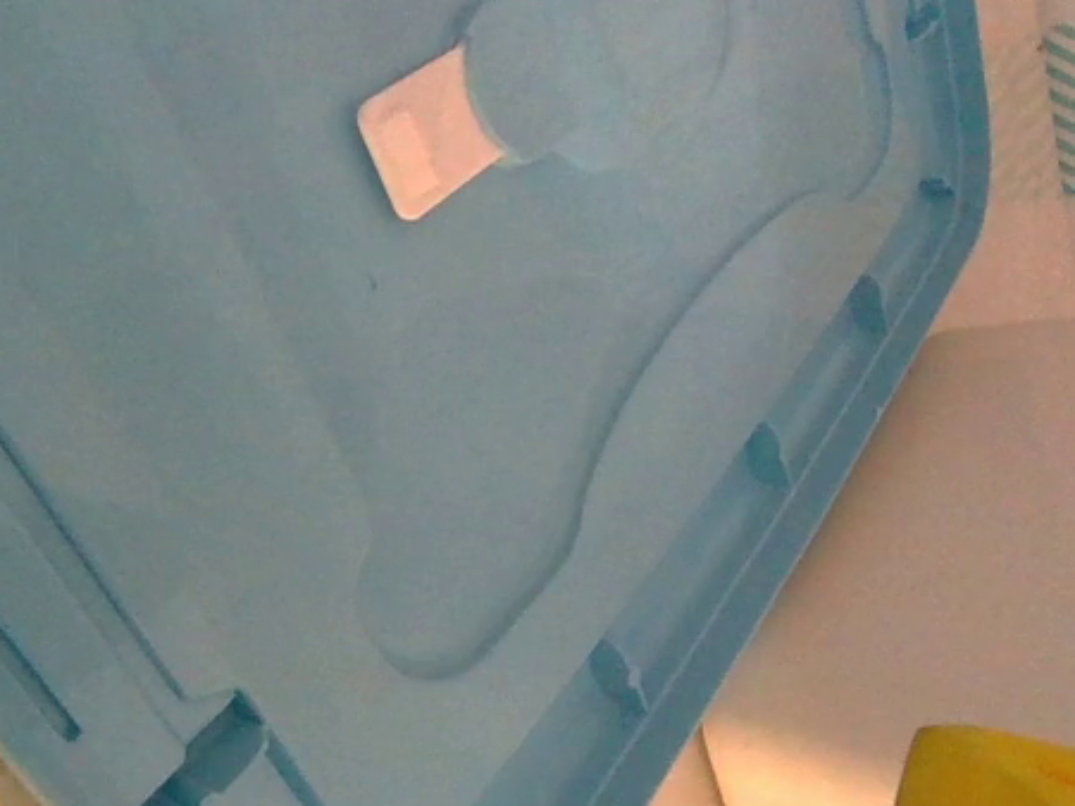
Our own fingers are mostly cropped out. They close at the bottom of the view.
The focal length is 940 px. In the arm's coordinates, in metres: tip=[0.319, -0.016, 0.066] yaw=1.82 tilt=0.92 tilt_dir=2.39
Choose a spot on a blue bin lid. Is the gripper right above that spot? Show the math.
Blue bin lid: pixel (404, 325)
Spot straight below the gripper: (200, 696)
Gap right in the image ≈ 0.036 m
Gap up in the image ≈ 0.050 m
Image right, in the arm's axes = (cos(yaw), sin(yaw)) = (cos(1.82), sin(1.82)) = (-0.247, 0.969)
Image up, in the arm's axes = (-sin(yaw), cos(yaw)) = (-0.969, -0.247)
Move = gap right × image right + gap up × image up = 0.036 × (-0.247, 0.969) + 0.050 × (-0.969, -0.247) = (-0.057, 0.023) m
Target = tip + move = (0.319, -0.016) + (-0.057, 0.023) = (0.262, 0.007) m
Distance to move = √((-0.057)² + 0.023²) = 0.061 m
Lined up (within 0.02 m)? 0.061 ≥ 0.02, so no
